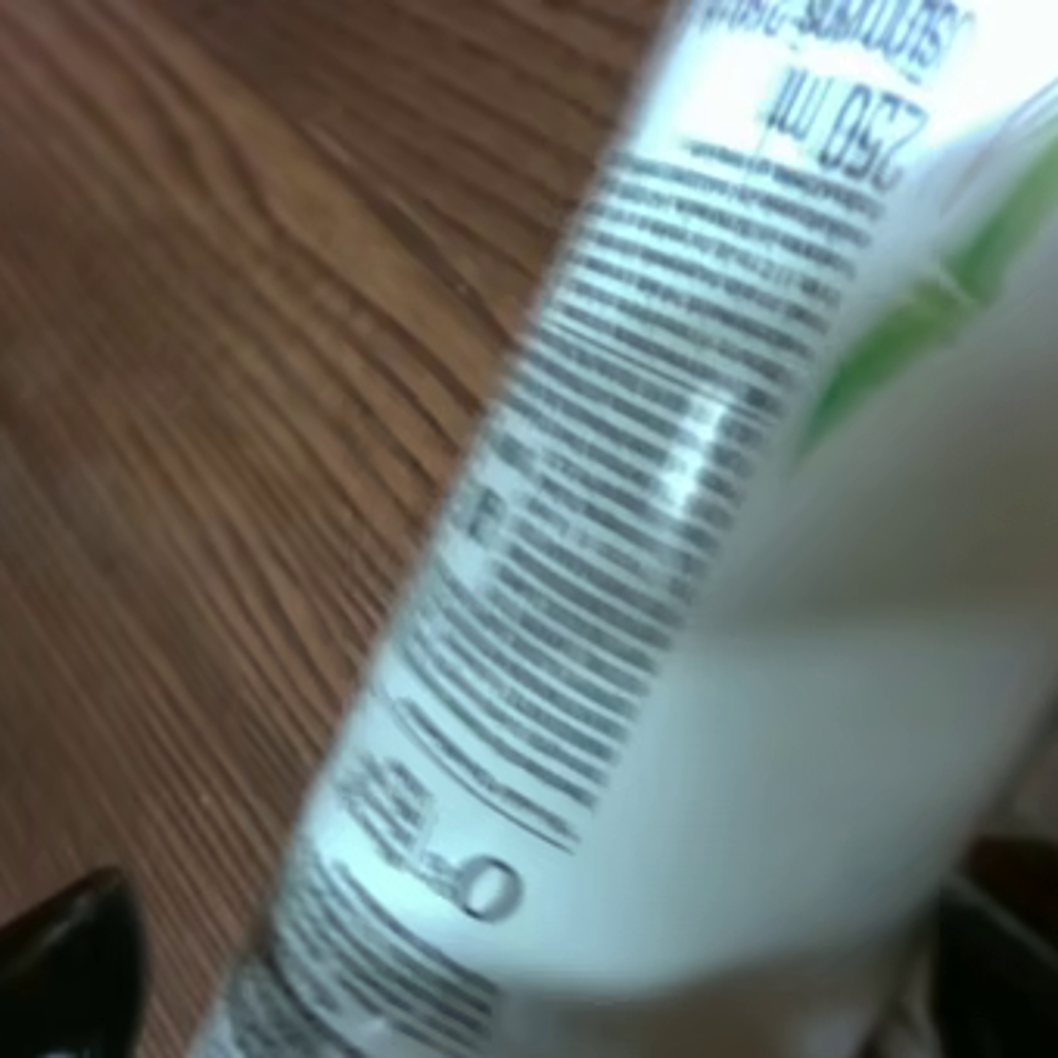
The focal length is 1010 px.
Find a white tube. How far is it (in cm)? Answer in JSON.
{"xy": [953, 213], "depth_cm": 6.6}
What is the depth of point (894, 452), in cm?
7.0
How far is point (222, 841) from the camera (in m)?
0.16
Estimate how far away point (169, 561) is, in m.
0.17
